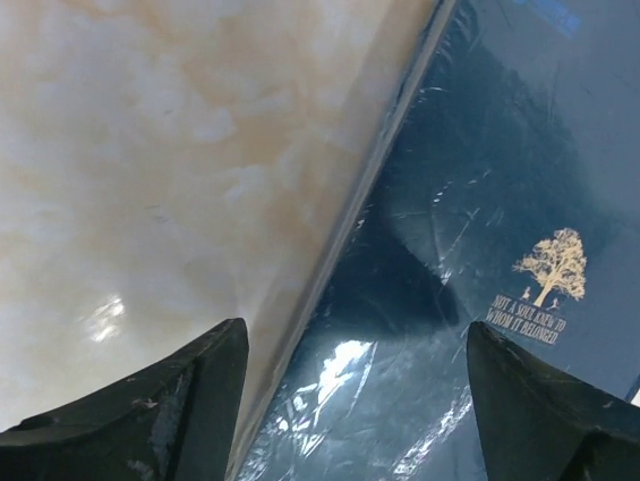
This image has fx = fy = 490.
How far are the gripper fingertips from the book seen at (597, 138)?
10.1 cm
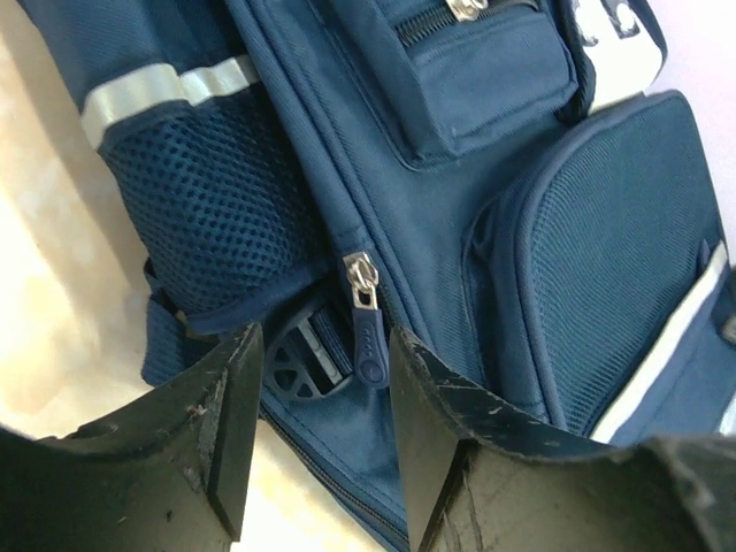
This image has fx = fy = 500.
How far are the gripper fingertips from the zipper seen at (373, 373)?
1.9 cm
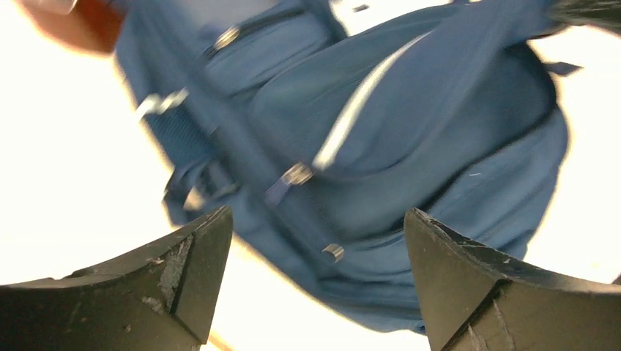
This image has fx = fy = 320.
How far are the gripper fingertips from the zipper seen at (240, 31)?
20.1 cm
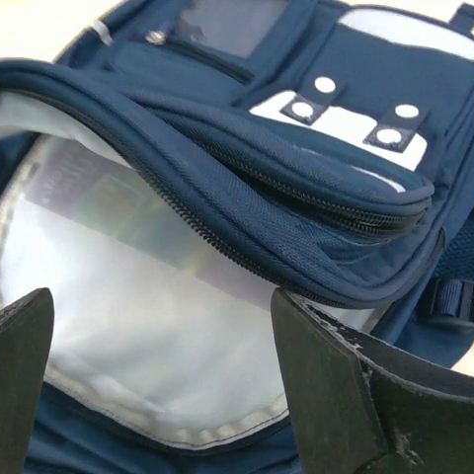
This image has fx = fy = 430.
How far are the gripper fingertips from the zipper seen at (160, 37)?
26.3 cm
